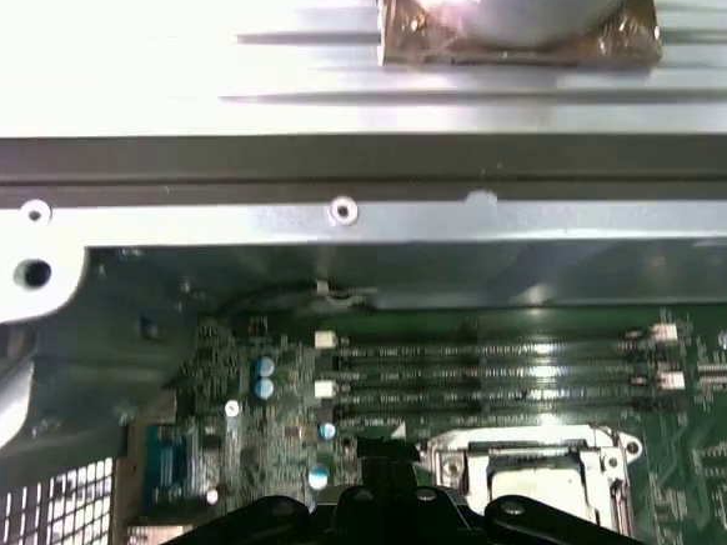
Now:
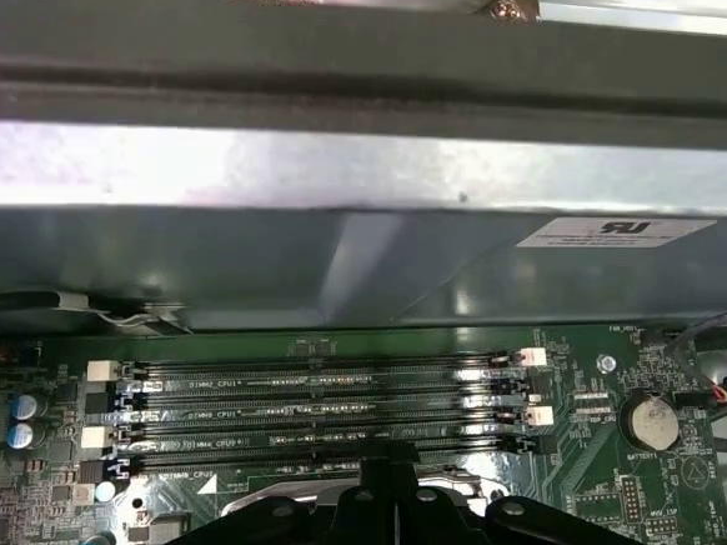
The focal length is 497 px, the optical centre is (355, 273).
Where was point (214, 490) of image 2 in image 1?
[403, 434]
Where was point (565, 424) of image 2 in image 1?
[690, 390]
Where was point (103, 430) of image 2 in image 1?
[331, 384]
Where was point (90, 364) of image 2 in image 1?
[316, 334]
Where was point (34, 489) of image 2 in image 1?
[271, 428]
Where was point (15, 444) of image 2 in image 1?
[261, 394]
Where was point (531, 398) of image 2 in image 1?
[661, 366]
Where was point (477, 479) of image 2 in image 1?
[616, 432]
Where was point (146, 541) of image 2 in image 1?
[355, 471]
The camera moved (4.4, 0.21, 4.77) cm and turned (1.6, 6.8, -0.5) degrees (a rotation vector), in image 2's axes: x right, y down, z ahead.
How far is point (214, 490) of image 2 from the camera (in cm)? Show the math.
In image 1: (403, 434)
Lens distortion: small
With the camera's turn undone = (403, 434) rotated by (-1.6, -6.8, 0.5) degrees = (343, 449)
Disparity in x = 343 - 214 = 129 px
Pixels from centre = 343 - 355 = -12 px
Depth = (focal length · move right - pixels from centre · move ahead) / disparity = (497 · 4.4 - (-12) · 4.77) / 129 = (2186.8 - (-57.24)) / 129 = 2244.04 / 129 = 17.4 cm
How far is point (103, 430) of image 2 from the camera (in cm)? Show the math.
In image 1: (331, 384)
Lens distortion: small
With the camera's turn undone = (331, 384) rotated by (-1.6, -6.8, 0.5) degrees = (270, 400)
Disparity in x = 270 - 103 = 167 px
Pixels from centre = 270 - 355 = -85 px
Depth = (focal length · move right - pixels from centre · move ahead) / disparity = (497 · 4.4 - (-85) · 4.77) / 167 = (2186.8 - (-405.45)) / 167 = 2592.25 / 167 = 15.5 cm
